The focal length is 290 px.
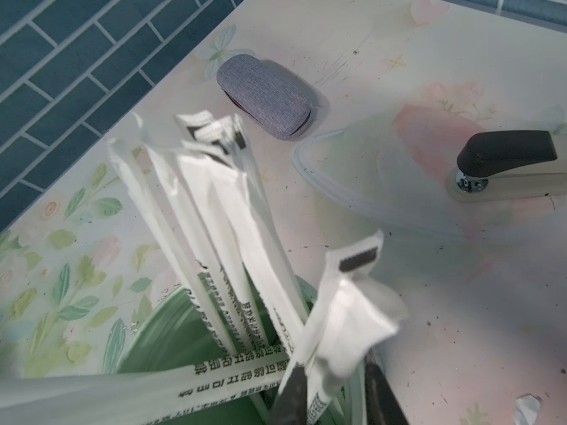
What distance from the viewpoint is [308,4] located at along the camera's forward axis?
46.1cm

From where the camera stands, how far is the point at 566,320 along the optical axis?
0.621ft

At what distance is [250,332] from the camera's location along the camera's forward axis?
157 millimetres

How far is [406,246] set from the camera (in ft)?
0.845

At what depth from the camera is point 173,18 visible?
53.5 cm

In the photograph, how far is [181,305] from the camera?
0.150 meters

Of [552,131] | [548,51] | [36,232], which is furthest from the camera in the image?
[36,232]

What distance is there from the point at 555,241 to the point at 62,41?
0.648 m

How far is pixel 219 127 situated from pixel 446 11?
16.51 inches

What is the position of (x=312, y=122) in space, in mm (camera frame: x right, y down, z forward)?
(40, -104, 360)

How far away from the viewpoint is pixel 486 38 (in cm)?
31.6

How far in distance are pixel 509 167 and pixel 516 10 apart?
279 millimetres

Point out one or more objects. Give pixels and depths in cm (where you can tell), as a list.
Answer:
- mint-green cup (181, 347): 15.7 cm
- grey pouch (264, 98): 36.0 cm
- clear plastic lid (379, 187)
- stapler (553, 164): 19.5 cm

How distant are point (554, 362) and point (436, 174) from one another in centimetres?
17.2

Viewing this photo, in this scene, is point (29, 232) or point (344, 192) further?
point (29, 232)

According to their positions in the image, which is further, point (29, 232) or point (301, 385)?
point (29, 232)

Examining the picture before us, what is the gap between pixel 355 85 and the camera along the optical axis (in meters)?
0.359

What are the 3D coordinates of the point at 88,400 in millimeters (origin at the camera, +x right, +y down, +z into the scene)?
(-71, 66, 121)
